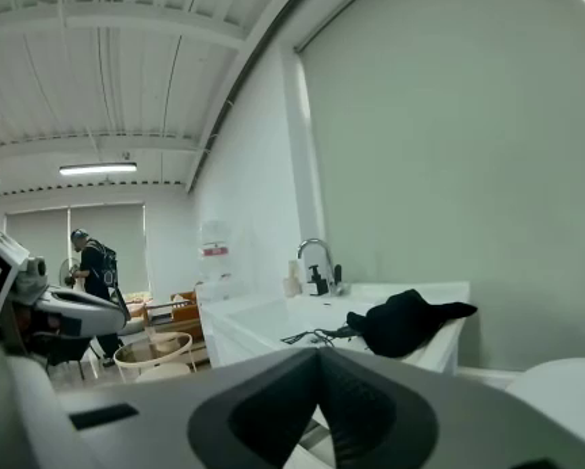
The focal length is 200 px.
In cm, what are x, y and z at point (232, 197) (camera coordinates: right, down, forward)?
(-62.7, -38.7, 209.0)

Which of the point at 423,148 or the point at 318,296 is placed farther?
the point at 318,296

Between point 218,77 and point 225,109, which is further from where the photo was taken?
point 225,109

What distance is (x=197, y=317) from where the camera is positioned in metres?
2.165

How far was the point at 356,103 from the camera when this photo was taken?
3.139ft

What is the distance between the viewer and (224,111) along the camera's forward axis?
92.60 inches

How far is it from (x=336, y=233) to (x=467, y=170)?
698 mm

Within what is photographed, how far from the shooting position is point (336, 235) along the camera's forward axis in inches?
43.34

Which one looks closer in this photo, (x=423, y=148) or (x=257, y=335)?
(x=257, y=335)

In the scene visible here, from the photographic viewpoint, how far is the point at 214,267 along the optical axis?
1641 millimetres

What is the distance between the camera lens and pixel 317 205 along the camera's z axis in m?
1.203

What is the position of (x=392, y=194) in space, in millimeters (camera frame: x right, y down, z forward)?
(433, -180, 824)

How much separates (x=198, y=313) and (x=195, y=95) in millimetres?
2551

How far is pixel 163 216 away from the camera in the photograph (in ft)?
13.660

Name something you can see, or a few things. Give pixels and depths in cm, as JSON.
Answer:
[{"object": "bag", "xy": [405, 323], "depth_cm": 36.0}]

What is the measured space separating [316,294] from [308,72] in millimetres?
1503

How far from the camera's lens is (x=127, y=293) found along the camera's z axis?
372.6 centimetres

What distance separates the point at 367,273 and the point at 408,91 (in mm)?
870
